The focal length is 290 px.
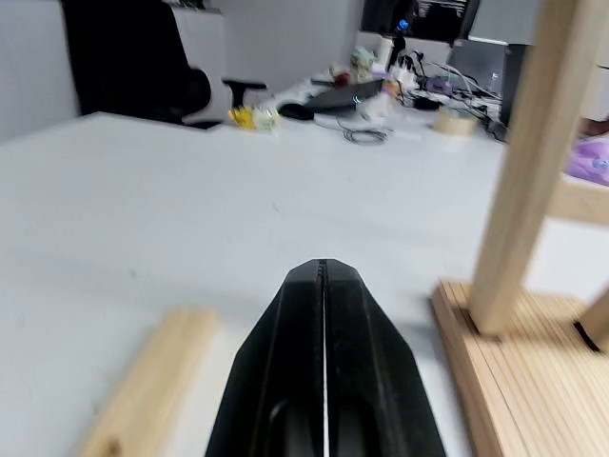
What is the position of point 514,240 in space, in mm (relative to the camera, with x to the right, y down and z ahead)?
(121, -5, 177)

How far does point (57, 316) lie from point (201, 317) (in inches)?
4.24

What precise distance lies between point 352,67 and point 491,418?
109.4 cm

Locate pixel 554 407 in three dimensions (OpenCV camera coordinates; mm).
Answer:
(150, 101, 180)

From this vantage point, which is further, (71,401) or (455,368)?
(455,368)

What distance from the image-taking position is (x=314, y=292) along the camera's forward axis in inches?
2.91

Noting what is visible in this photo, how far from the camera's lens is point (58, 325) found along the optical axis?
21.1 cm

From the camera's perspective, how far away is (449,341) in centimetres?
22.9

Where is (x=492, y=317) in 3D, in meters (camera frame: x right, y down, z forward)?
(0.127, 0.050, 0.208)

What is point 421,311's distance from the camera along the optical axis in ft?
0.863

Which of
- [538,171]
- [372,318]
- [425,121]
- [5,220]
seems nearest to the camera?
[372,318]

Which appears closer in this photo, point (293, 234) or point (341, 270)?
point (341, 270)

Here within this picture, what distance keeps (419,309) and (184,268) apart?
0.726 feet

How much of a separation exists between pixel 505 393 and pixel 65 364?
0.287 m

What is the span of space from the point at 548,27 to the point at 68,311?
1.148 ft

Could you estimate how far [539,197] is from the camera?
0.162 meters

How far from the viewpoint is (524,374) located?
19.8 centimetres

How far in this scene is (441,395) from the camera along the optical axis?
0.201 m

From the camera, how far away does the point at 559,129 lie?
0.145 m

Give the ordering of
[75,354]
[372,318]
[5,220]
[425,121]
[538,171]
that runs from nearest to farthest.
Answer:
[372,318]
[538,171]
[75,354]
[5,220]
[425,121]

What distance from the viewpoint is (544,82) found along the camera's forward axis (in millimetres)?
143

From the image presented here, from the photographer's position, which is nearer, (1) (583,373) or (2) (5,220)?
(1) (583,373)

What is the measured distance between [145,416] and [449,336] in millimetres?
216
